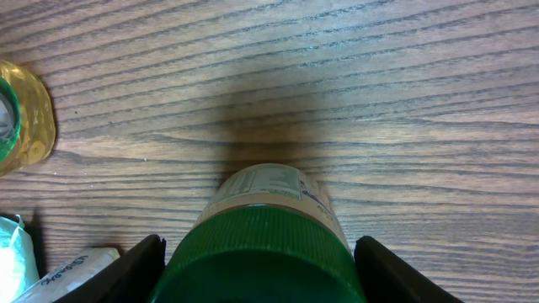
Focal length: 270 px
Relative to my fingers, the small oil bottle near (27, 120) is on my left.
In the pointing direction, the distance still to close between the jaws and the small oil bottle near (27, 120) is 5.8 centimetres.
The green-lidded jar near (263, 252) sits 3.2 centimetres from the gripper's fingertips.
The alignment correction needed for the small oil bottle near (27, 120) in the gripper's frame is 12.2 centimetres to the left and 2.8 centimetres up.
